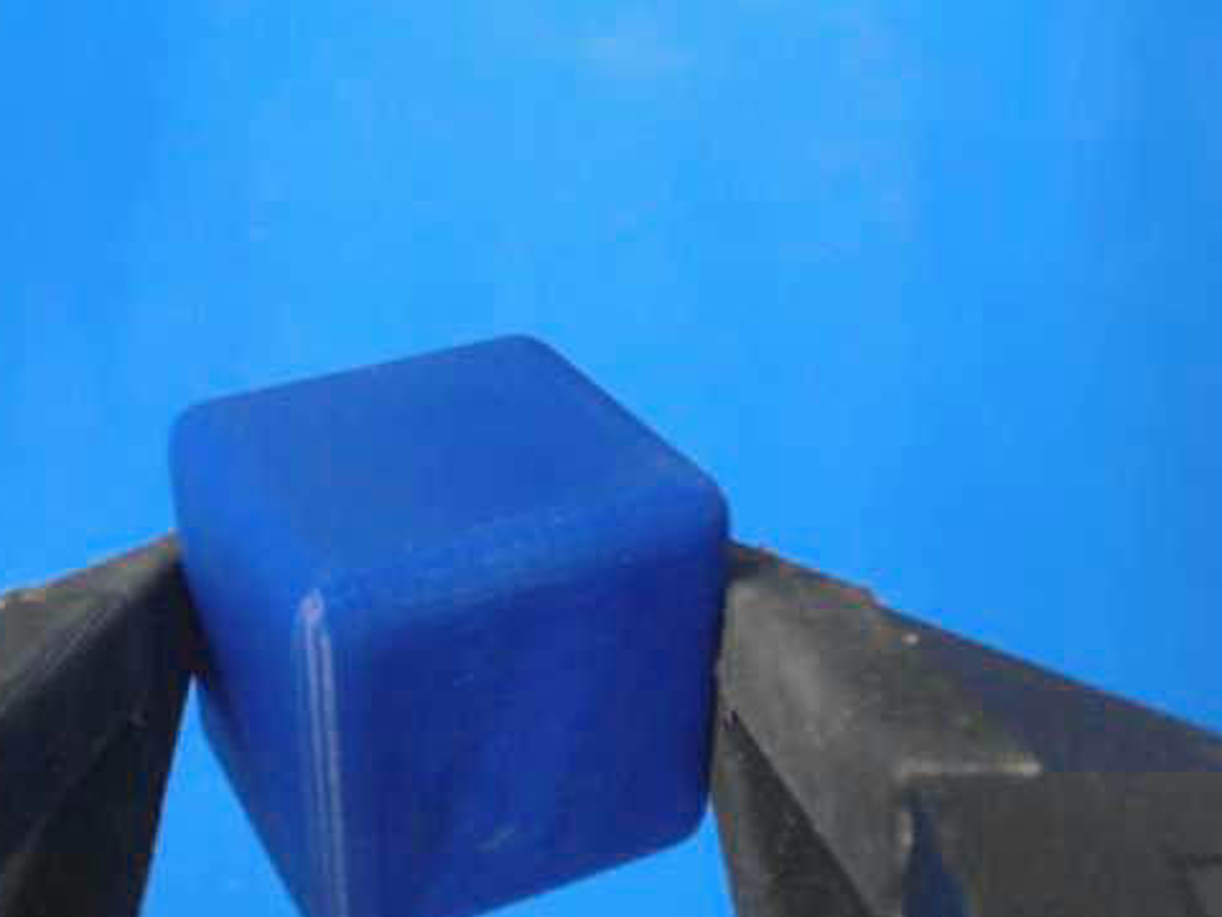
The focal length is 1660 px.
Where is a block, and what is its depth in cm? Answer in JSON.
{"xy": [446, 638], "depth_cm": 12.8}
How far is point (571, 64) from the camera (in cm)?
40.6
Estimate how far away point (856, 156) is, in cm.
41.1
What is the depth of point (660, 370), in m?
0.385
